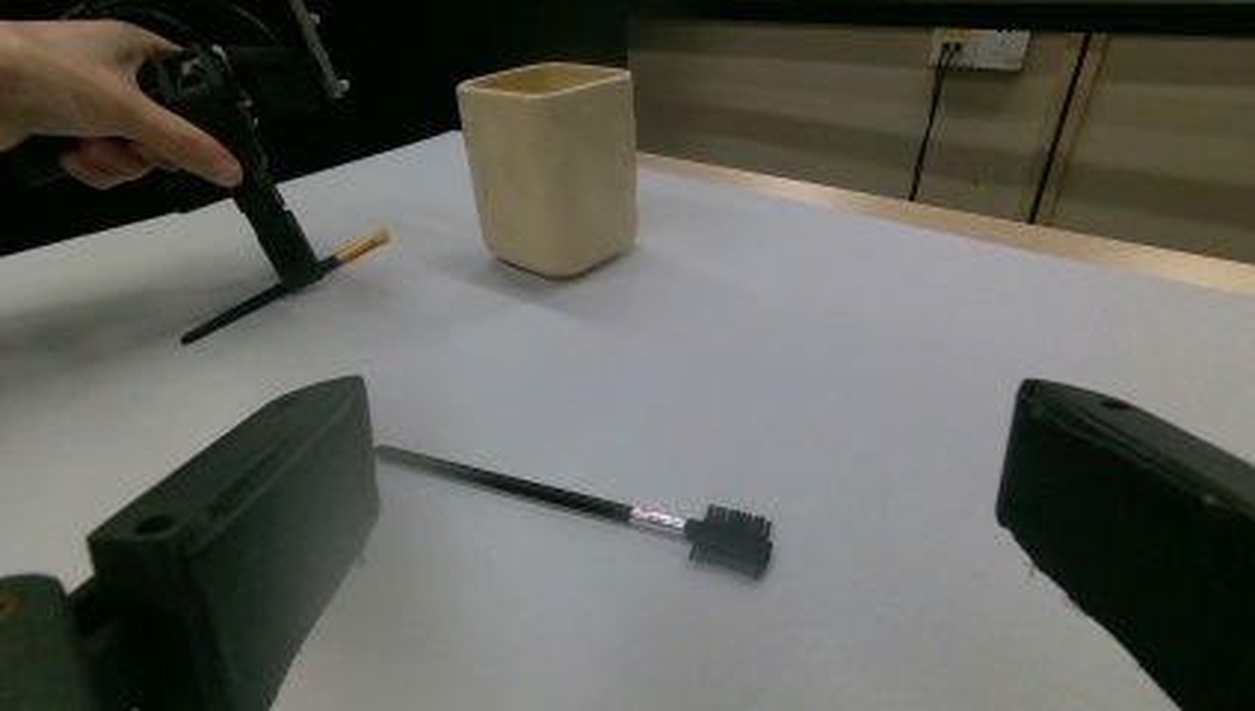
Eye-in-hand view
<question>Give your best guess for how wide the cream square cup is.</question>
<answer>0.097m</answer>
<question>Tell me: the black spoolie brush @ x=729, y=537 or the cream square cup, which is nearer the camera?</question>
<answer>the black spoolie brush</answer>
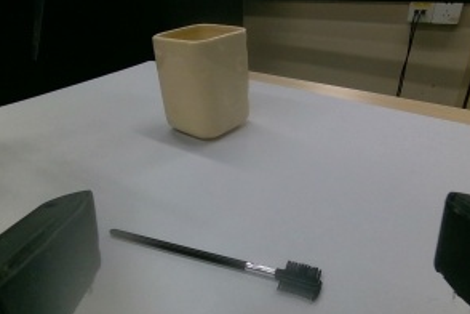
<question>Tell me: the black spoolie brush or the cream square cup, which is nearer the camera?</question>
<answer>the black spoolie brush</answer>
